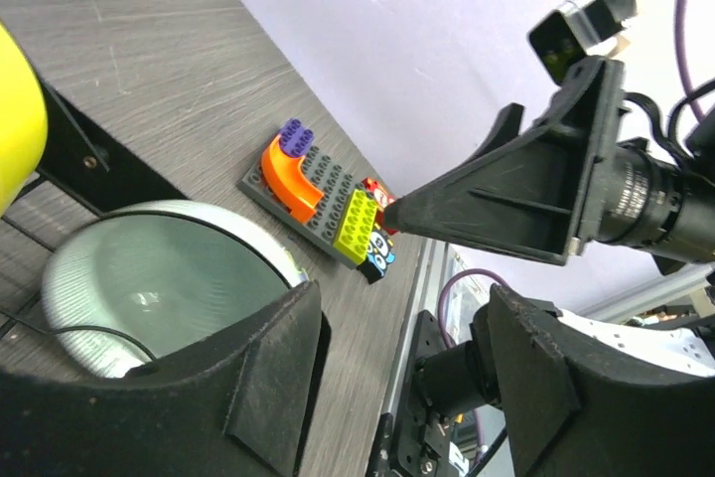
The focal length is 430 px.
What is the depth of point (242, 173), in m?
0.38
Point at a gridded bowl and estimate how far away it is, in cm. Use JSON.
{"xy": [170, 268], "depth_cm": 20.1}
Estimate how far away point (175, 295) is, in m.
0.21
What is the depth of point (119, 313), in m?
0.21
